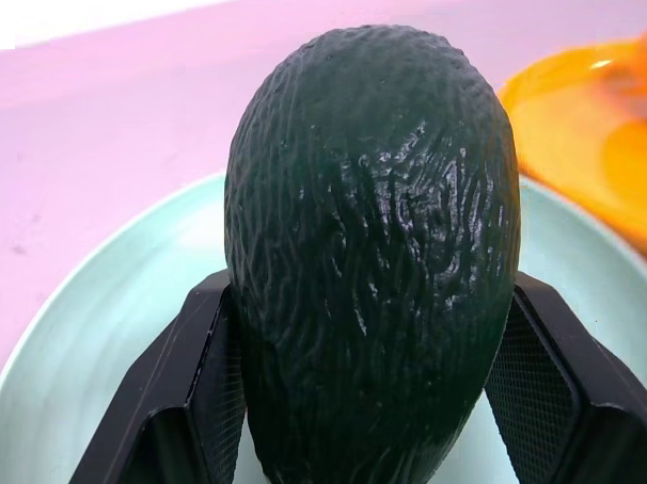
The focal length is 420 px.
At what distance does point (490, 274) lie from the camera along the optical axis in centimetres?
6.3

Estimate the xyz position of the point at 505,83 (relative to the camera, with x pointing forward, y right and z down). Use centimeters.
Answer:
(24.2, 10.6, -9.2)

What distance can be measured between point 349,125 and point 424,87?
14mm

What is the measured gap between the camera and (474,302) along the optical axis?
62mm

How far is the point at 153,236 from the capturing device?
0.17 metres

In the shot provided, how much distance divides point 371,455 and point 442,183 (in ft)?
0.14

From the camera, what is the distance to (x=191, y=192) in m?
0.18

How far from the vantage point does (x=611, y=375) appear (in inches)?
2.43

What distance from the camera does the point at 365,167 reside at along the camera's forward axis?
0.06 metres

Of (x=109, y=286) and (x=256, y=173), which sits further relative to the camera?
(x=109, y=286)

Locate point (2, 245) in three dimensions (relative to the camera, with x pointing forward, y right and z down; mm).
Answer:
(196, -151, 2)

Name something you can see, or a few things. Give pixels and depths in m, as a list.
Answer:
- dark green avocado (369,195): 0.060 m

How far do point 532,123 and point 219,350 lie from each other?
0.686 feet

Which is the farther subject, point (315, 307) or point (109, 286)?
point (109, 286)

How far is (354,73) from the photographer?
0.07m

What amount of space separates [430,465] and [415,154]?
0.166ft

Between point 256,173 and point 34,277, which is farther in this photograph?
point 34,277

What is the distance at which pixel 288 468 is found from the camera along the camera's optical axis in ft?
0.22
